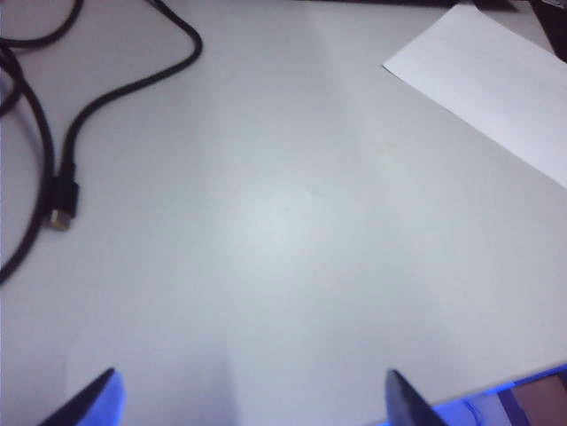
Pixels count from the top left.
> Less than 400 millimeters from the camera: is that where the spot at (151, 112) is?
yes
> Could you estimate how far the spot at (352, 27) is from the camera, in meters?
The camera sees the spot at (352, 27) at a depth of 0.340 meters.
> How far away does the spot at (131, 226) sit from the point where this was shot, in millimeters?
Relative to the camera, the spot at (131, 226) sits at a depth of 181 millimeters.
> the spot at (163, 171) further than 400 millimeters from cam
no
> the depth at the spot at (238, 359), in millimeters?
Relative to the camera, the spot at (238, 359) sits at a depth of 160 millimeters.
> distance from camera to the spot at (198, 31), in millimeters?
The spot at (198, 31) sits 278 millimeters from the camera.
